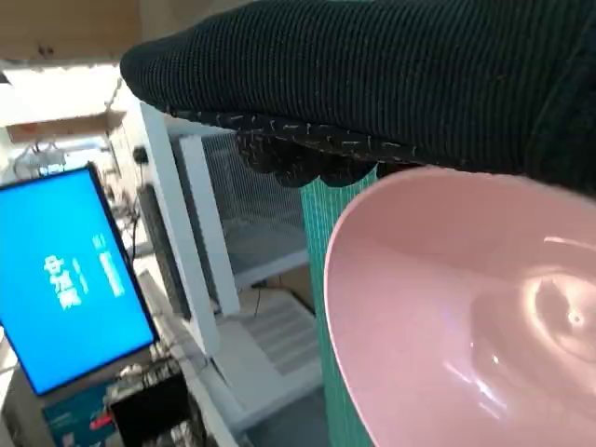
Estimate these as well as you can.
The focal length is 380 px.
1. Report the depth value at the spot at column 476, row 199.
Approximately 0.113m.
2. Locate a pink bowl with one point. If it isn't there, say 'skip'.
column 465, row 306
